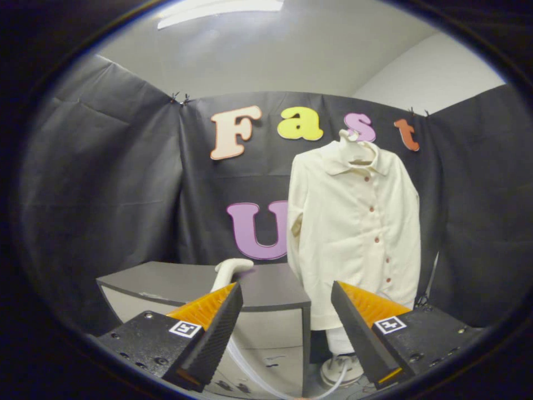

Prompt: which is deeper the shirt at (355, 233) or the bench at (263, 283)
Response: Of the pair the shirt at (355, 233) and the bench at (263, 283), the one farther out is the shirt.

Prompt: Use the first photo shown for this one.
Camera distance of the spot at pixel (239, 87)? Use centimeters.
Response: The camera is separated from the spot at pixel (239, 87) by 181.0 cm.

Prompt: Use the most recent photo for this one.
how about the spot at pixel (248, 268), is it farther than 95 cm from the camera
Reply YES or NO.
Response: NO

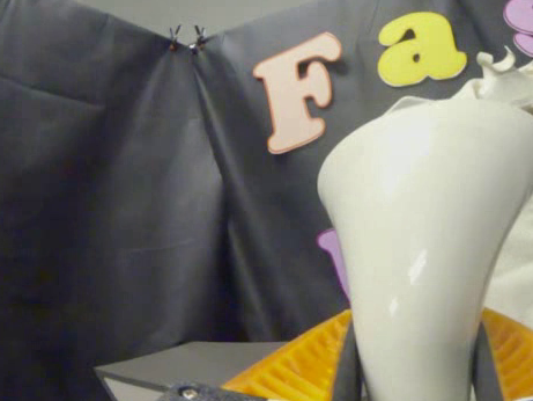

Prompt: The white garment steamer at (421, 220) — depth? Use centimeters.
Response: Looking through the camera, the white garment steamer at (421, 220) is about 10.9 cm away.

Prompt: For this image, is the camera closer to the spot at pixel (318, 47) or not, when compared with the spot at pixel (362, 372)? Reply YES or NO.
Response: NO

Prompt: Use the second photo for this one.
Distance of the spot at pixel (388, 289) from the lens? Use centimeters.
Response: The distance between the lens and the spot at pixel (388, 289) is 11.0 cm.

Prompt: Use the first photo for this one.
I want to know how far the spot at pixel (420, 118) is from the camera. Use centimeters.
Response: The spot at pixel (420, 118) is at a depth of 89.9 cm.

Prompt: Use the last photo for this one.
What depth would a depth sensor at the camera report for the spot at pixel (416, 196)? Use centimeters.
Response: The spot at pixel (416, 196) has a depth from the camera of 11.1 cm.

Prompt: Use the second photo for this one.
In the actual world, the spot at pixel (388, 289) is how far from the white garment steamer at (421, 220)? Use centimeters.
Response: The straight-line distance between the spot at pixel (388, 289) and the white garment steamer at (421, 220) is 2.7 cm.

